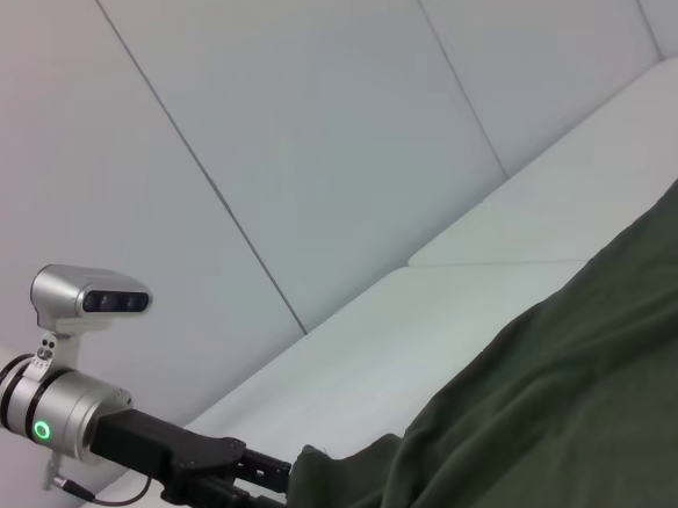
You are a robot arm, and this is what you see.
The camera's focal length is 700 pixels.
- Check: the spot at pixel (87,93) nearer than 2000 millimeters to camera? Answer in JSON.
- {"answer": true}
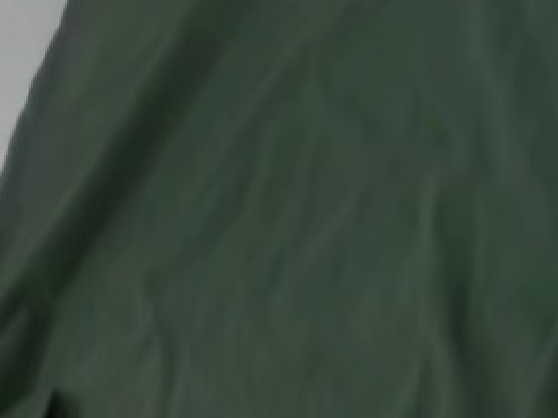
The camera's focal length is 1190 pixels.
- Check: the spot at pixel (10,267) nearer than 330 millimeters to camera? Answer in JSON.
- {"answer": false}
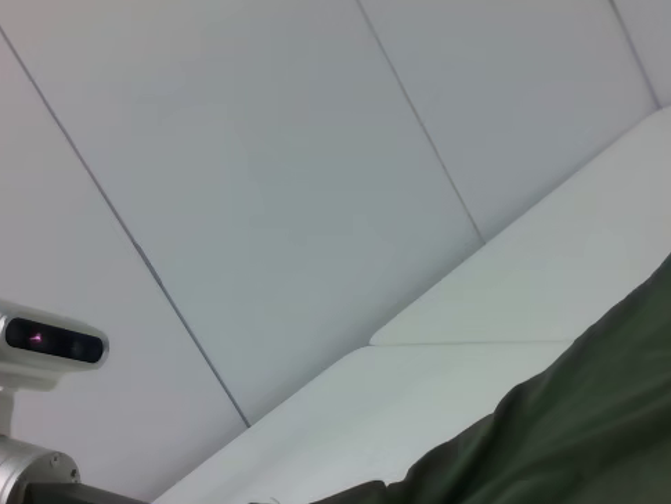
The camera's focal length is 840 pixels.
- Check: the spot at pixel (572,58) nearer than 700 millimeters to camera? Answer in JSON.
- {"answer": false}
